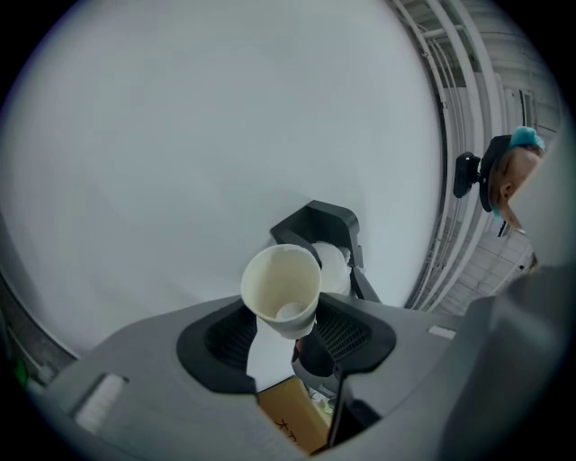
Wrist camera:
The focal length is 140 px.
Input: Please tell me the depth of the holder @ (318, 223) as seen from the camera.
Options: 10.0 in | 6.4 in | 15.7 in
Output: 10.0 in
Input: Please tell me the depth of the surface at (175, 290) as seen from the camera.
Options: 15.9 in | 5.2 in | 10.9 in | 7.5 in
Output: 7.5 in
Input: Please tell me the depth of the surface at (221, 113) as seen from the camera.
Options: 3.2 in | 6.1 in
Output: 6.1 in
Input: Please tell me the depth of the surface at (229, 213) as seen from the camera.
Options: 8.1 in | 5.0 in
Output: 8.1 in
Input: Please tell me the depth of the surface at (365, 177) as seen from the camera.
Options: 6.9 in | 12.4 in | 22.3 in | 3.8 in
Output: 12.4 in
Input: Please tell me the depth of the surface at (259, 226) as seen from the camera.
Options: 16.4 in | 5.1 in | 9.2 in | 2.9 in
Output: 9.2 in
